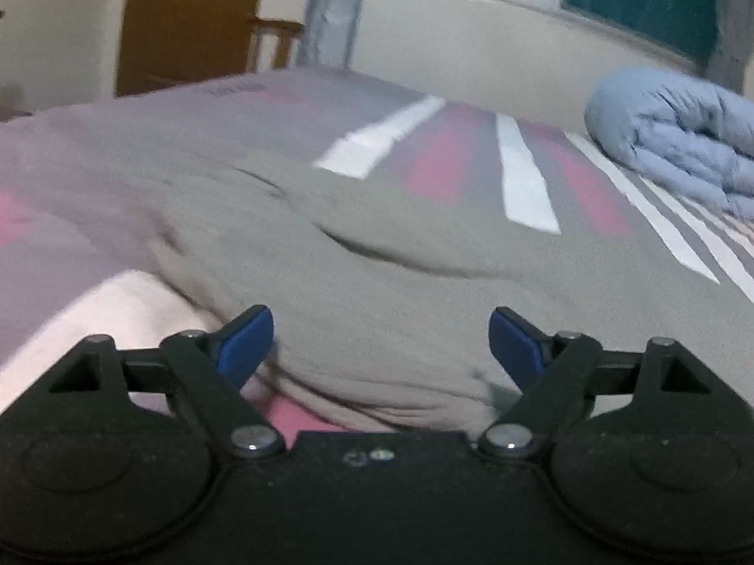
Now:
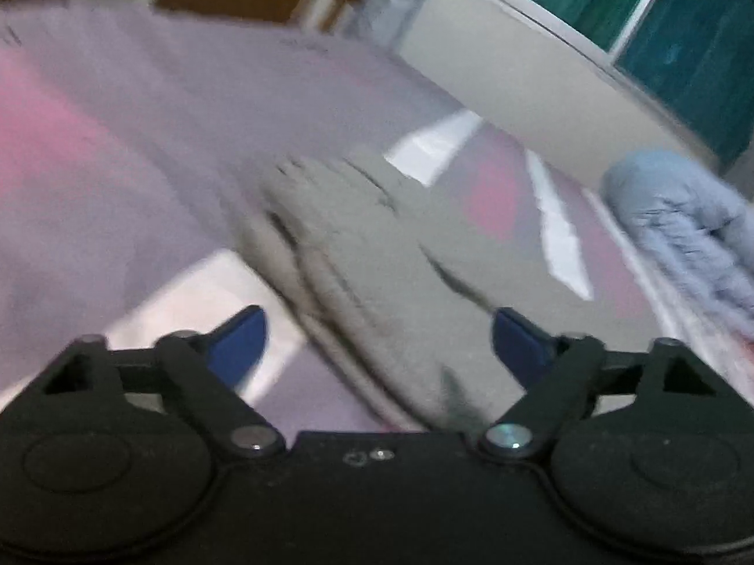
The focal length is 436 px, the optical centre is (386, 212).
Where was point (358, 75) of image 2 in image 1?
[296, 98]
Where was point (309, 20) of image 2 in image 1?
[261, 64]
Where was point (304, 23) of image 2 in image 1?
[258, 68]
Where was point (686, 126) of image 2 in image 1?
[654, 41]
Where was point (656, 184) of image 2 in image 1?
[631, 104]
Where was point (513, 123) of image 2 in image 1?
[485, 96]
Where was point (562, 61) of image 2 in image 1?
[512, 21]
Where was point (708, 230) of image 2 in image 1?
[696, 131]
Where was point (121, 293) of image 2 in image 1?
[38, 318]
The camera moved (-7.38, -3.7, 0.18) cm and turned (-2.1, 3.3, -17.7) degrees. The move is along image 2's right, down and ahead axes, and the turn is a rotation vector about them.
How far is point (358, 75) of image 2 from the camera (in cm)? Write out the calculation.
Same point in image 1: (296, 98)
Lens distortion: small
Without the rotation = (296, 98) rotated by (2.1, -3.3, 17.7) degrees = (311, 53)
Shift in x = 311 - 358 = -47 px
Pixels from centre = 311 - 386 = -75 px
Depth = (focal length * move right - pixels from centre * move ahead) / shift = (436 * (-7.38) - (-75) * 0.18) / (-47) = (-3217.68 - (-13.5)) / (-47) = -3204.18 / (-47) = 68.2 cm
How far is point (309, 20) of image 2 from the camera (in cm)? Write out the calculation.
Same point in image 1: (261, 64)
Lens distortion: too large to triangulate
Depth ~ 157.4 cm
